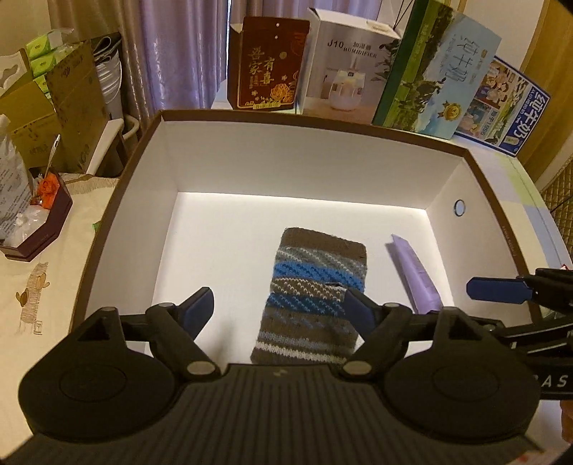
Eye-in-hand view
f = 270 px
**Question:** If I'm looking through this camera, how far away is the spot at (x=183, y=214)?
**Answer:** 29.4 cm

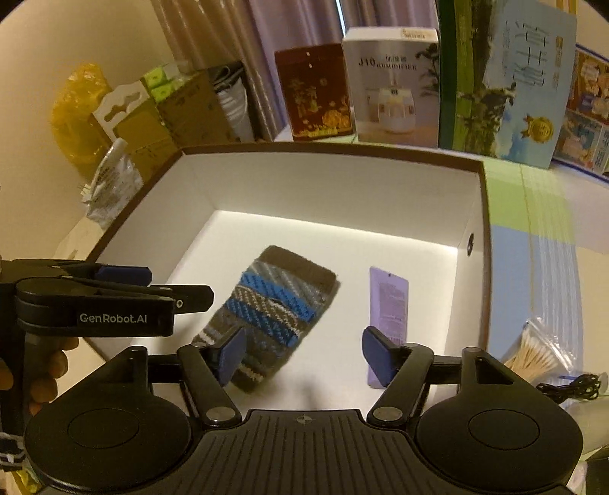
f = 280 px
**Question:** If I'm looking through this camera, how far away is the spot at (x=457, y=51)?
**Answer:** 25.4 cm

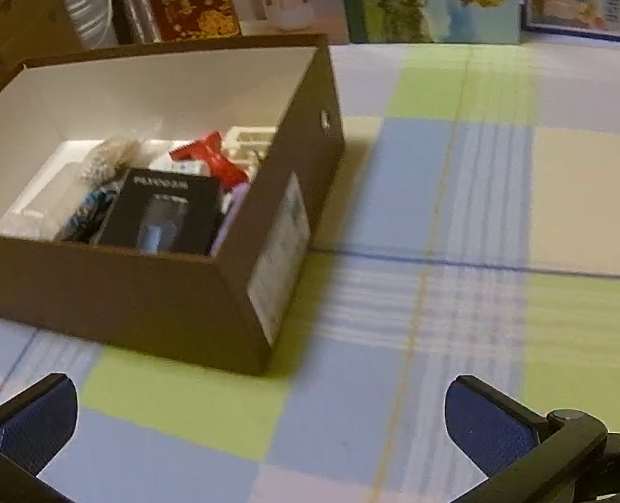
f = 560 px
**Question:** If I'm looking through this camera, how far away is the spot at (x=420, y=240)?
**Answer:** 43.0 cm

